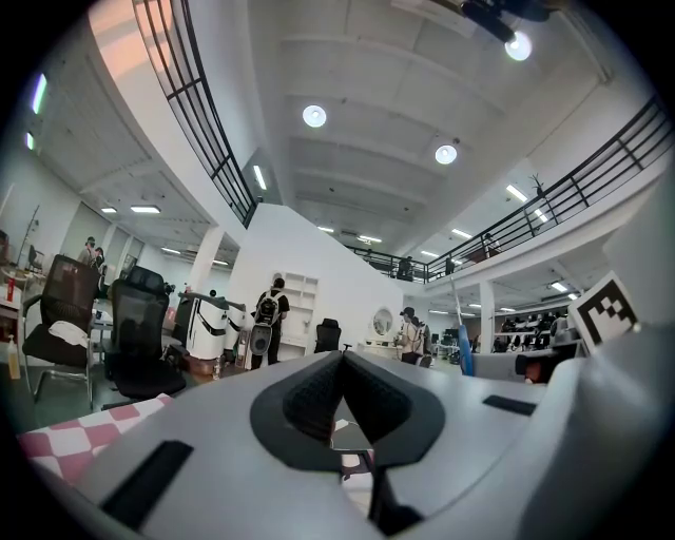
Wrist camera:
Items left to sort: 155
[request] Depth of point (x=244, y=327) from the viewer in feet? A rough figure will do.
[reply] about 9 ft
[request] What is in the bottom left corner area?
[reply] A pink and white checked surface
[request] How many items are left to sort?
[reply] 155 items
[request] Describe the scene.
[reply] A wide fisheye view shows a large, high-ceilinged indoor workspace with white walls, round ceiling lights and upper walkways with black railings. Several people stand in the background, and black office chairs are on the left. A grey gripper with dark jaws fills the foreground.
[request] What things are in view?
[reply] Office chairs, people, backpacks, shelves, railings, ceiling lights, a gripper
